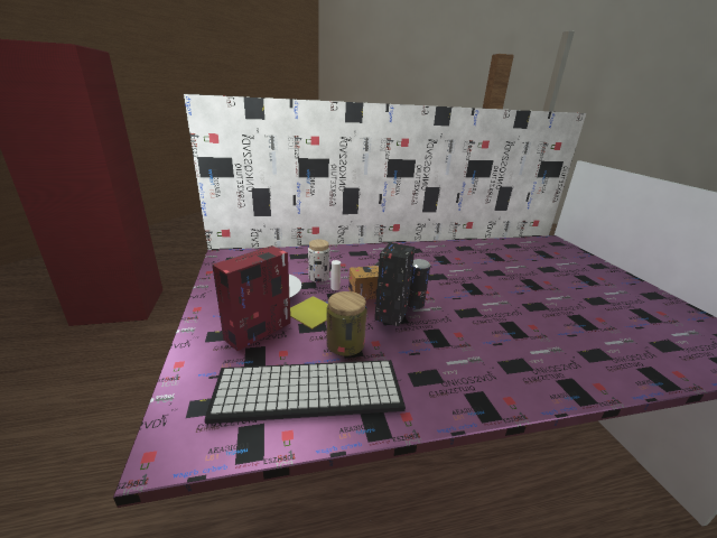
Prompt: Depth check: is the box at pixel (252,295) in front of the can at pixel (418,284) from the camera's point of view? (yes/no)
Response: Yes

Prompt: Which is closer to the camera if you compare point (452,312) and the keyboard at pixel (304,391)?
Response: The keyboard at pixel (304,391)

Prompt: Can you tell me whether point (542,344) or point (445,475) is closer to the camera?
Response: Point (542,344)

Prompt: Between the keyboard at pixel (304,391) and the box at pixel (252,295), what's the distance? A rough figure will do.
Response: 0.24m

Prompt: What's the depth of point (380,316) in this frame? A rough figure will do.
Response: 0.92m

